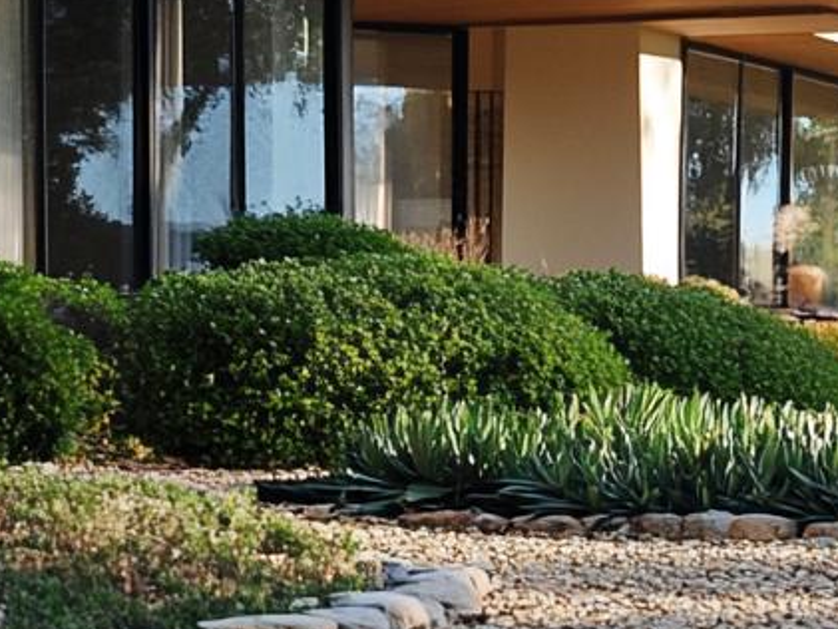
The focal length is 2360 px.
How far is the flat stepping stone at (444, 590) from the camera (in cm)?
730.9
